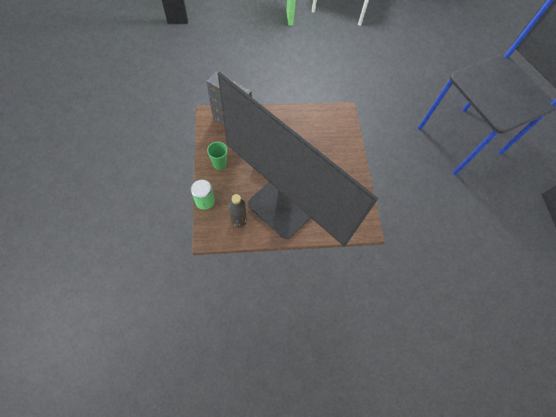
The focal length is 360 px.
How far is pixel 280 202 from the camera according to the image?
4.436 feet

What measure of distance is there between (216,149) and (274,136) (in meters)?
0.44

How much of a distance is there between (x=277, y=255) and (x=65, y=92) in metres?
1.77

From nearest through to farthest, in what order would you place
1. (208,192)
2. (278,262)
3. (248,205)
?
1. (208,192)
2. (248,205)
3. (278,262)

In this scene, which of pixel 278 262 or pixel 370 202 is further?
pixel 278 262

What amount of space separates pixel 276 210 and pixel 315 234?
0.17m

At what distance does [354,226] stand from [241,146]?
0.48 meters

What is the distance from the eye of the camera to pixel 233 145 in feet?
4.21

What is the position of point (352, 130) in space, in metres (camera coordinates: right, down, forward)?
(0.323, -0.341, 1.552)

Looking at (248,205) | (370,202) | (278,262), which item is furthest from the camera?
(278,262)

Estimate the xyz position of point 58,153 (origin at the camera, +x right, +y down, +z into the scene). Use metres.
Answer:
(-1.323, -0.328, 2.141)

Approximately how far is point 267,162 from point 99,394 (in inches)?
53.01

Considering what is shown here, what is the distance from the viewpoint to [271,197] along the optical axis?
4.531 feet

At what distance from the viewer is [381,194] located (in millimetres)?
2143

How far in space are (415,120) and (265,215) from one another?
1.56 meters

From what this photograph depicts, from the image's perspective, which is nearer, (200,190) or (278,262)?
(200,190)

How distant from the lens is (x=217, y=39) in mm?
2621

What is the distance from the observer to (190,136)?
224.6cm

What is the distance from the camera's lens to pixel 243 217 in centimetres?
127.1

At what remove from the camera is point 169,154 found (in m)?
2.18

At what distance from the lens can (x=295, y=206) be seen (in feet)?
4.50

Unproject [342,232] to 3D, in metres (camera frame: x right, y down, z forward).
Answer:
(0.203, 0.075, 1.113)

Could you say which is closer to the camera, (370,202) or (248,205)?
(370,202)
